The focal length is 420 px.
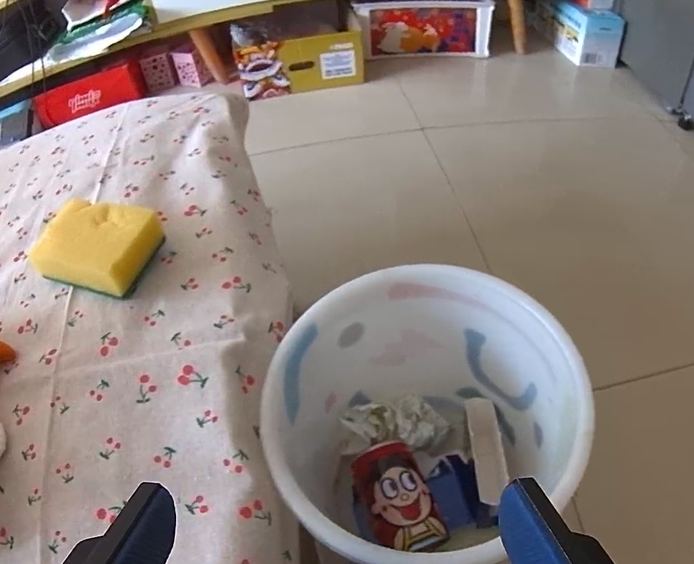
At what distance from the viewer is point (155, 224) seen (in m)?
0.307

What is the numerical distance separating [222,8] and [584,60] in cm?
92.0

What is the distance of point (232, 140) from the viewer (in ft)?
1.374

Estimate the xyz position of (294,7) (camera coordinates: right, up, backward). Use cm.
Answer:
(-12.5, 68.7, -106.6)

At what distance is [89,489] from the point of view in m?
0.217

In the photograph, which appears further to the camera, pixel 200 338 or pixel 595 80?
pixel 595 80

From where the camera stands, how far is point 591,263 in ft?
2.297

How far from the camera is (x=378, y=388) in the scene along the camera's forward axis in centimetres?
39.0

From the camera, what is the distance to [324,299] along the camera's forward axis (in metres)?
0.300

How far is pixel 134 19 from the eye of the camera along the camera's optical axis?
840 millimetres

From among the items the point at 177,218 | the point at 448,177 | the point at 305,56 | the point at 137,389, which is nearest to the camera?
the point at 137,389

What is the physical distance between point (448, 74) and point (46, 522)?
45.22 inches

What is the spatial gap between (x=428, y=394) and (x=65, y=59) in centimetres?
101.4

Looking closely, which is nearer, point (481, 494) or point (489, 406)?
point (481, 494)

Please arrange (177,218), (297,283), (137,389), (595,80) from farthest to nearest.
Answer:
(595,80)
(297,283)
(177,218)
(137,389)

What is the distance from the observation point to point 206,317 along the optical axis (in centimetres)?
28.9

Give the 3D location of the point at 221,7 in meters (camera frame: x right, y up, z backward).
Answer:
(-0.265, 0.605, -0.913)

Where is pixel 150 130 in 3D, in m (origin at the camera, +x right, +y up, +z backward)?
(-0.184, 0.148, -0.421)

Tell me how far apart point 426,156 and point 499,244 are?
24.1 cm

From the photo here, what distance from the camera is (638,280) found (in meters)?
0.678

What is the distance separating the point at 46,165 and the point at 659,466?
2.578 ft

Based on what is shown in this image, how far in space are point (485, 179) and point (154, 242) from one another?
2.145 ft

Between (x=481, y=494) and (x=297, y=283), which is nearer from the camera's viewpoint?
(x=481, y=494)
